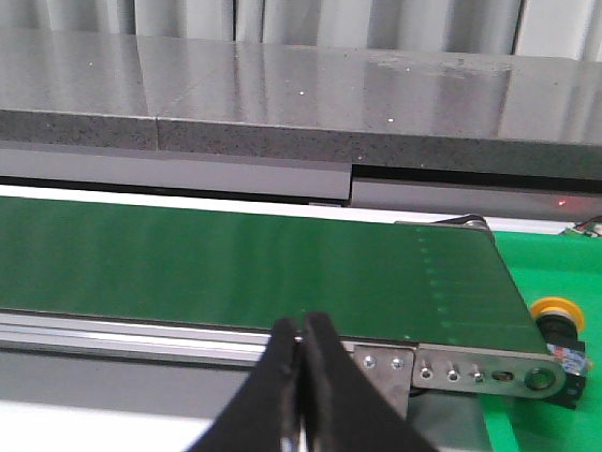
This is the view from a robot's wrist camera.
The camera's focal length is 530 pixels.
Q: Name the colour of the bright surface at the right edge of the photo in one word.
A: green
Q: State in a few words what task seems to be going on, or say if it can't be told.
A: can't be told from this photo
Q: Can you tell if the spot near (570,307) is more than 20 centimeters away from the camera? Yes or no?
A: yes
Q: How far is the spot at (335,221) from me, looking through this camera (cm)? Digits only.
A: 43.1
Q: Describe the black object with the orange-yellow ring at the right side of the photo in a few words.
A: small black cylindrical part with an orange-yellow end
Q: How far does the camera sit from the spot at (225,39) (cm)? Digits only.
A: 119.6
